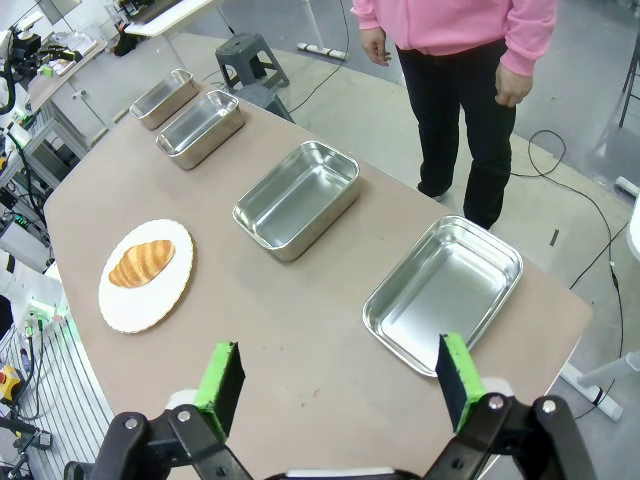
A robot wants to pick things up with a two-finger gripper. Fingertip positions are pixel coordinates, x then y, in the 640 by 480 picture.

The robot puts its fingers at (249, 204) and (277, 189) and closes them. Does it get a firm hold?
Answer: No

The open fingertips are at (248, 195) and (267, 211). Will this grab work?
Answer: No

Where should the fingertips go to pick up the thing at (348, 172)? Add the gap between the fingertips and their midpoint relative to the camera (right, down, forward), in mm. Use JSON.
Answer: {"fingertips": [[237, 242], [262, 228]], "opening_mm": 45, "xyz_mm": [-109, -19, 549]}

